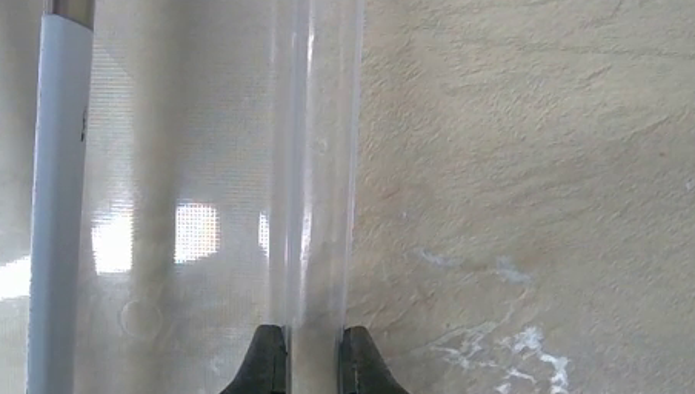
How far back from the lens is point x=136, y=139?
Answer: The estimated depth of point x=136, y=139 from the camera is 15.4 centimeters.
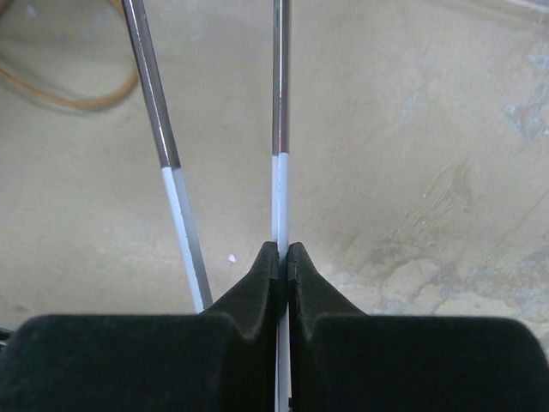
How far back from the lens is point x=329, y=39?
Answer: The estimated depth of point x=329, y=39 from the camera is 24.6 centimeters.
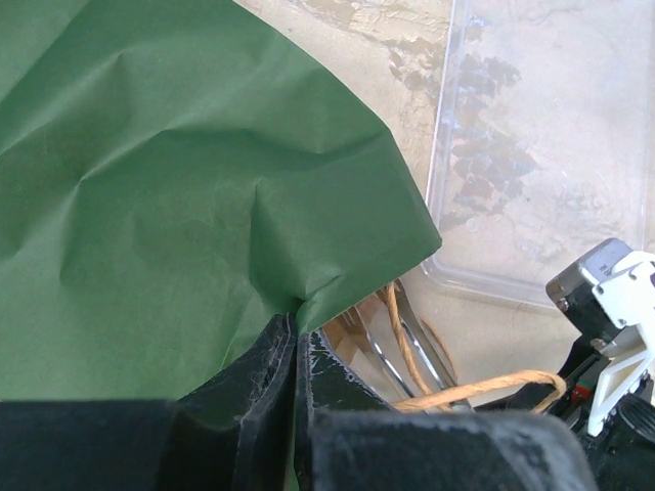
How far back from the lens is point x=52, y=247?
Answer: The estimated depth of point x=52, y=247 from the camera is 25.3 centimeters.
